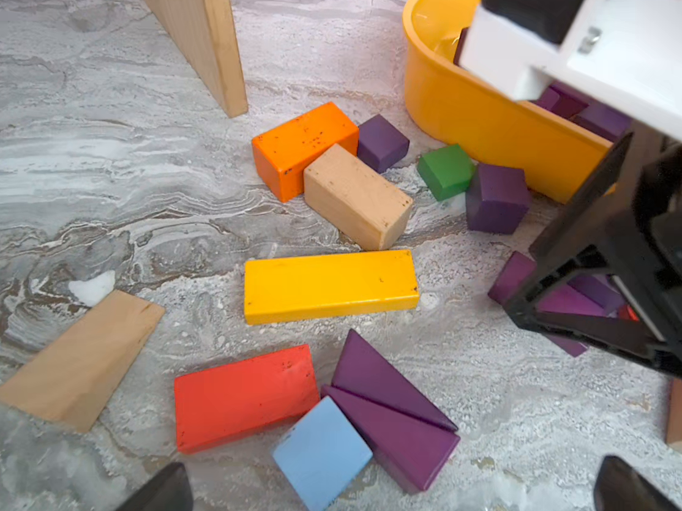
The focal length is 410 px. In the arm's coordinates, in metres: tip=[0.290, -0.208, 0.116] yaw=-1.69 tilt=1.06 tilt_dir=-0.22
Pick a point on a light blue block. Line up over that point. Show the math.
Light blue block: at (324, 453)
Spot straight below the gripper: (354, 505)
Offset right in the image ≈ -0.015 m
Offset up in the image ≈ 0.015 m
Image right, in the arm's axes = (cos(yaw), sin(yaw)) = (cos(-1.69), sin(-1.69)) = (-0.119, -0.993)
Image up, in the arm's axes = (-sin(yaw), cos(yaw)) = (0.993, -0.119)
Move = offset right × image right + offset up × image up = -0.015 × (-0.119, -0.993) + 0.015 × (0.993, -0.119) = (0.017, 0.013) m
New position = tip + move = (0.290, -0.208) + (0.017, 0.013) = (0.307, -0.195) m
Distance to move = √(0.017² + 0.013²) = 0.021 m
Lined up to begin with (within 0.02 m)? 0.021 ≥ 0.02, so no
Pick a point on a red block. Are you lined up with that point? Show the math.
Red block: at (234, 399)
Spot straight below the gripper: (354, 505)
Offset right in the image ≈ -0.056 m
Offset up in the image ≈ 0.037 m
Image right, in the arm's axes = (cos(yaw), sin(yaw)) = (cos(-1.69), sin(-1.69)) = (-0.119, -0.993)
Image up, in the arm's axes = (-sin(yaw), cos(yaw)) = (0.993, -0.119)
Move = offset right × image right + offset up × image up = -0.056 × (-0.119, -0.993) + 0.037 × (0.993, -0.119) = (0.043, 0.051) m
New position = tip + move = (0.290, -0.208) + (0.043, 0.051) = (0.333, -0.157) m
Distance to move = √(0.043² + 0.051²) = 0.067 m
Lined up (within 0.02 m)? 0.067 ≥ 0.02, so no
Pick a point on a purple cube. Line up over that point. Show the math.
Purple cube: at (499, 196)
Spot straight below the gripper: (354, 505)
Offset right in the image ≈ 0.076 m
Offset up in the image ≈ 0.148 m
Image right, in the arm's axes = (cos(yaw), sin(yaw)) = (cos(-1.69), sin(-1.69)) = (-0.119, -0.993)
Image up, in the arm's axes = (-sin(yaw), cos(yaw)) = (0.993, -0.119)
Move = offset right × image right + offset up × image up = 0.076 × (-0.119, -0.993) + 0.148 × (0.993, -0.119) = (0.138, -0.093) m
New position = tip + move = (0.290, -0.208) + (0.138, -0.093) = (0.428, -0.301) m
Distance to move = √(0.138² + (-0.093)²) = 0.166 m
Lined up to begin with (within 0.02 m)? 0.166 ≥ 0.02, so no
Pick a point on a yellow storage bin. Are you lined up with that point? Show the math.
Yellow storage bin: at (512, 134)
Spot straight below the gripper: (354, 505)
Offset right in the image ≈ 0.084 m
Offset up in the image ≈ 0.183 m
Image right, in the arm's axes = (cos(yaw), sin(yaw)) = (cos(-1.69), sin(-1.69)) = (-0.119, -0.993)
Image up, in the arm's axes = (-sin(yaw), cos(yaw)) = (0.993, -0.119)
Move = offset right × image right + offset up × image up = 0.084 × (-0.119, -0.993) + 0.183 × (0.993, -0.119) = (0.172, -0.105) m
New position = tip + move = (0.290, -0.208) + (0.172, -0.105) = (0.462, -0.313) m
Distance to move = √(0.172² + (-0.105)²) = 0.202 m
Lined up (within 0.02 m)? 0.202 ≥ 0.02, so no
